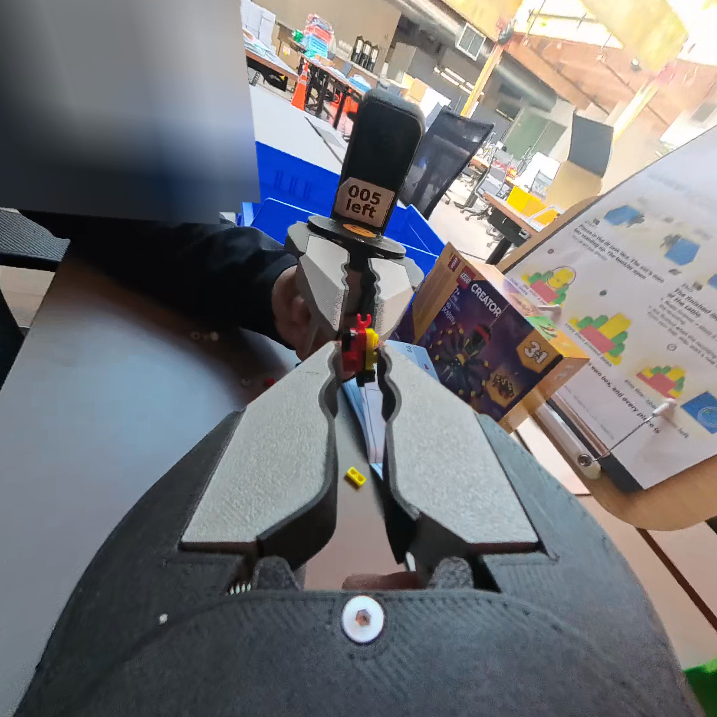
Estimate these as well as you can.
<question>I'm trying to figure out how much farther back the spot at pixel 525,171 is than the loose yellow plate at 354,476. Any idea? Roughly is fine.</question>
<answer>Behind the loose yellow plate at 354,476, at a greater camera distance, sits the spot at pixel 525,171, by 165 inches.</answer>
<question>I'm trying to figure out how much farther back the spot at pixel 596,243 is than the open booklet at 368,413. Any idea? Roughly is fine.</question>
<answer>Behind the open booklet at 368,413, at a greater camera distance, sits the spot at pixel 596,243, by 3 inches.</answer>
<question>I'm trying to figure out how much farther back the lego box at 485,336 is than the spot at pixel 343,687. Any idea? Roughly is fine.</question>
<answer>Behind the spot at pixel 343,687, at a greater camera distance, sits the lego box at 485,336, by 13 inches.</answer>
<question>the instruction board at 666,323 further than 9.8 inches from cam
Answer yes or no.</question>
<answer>yes</answer>
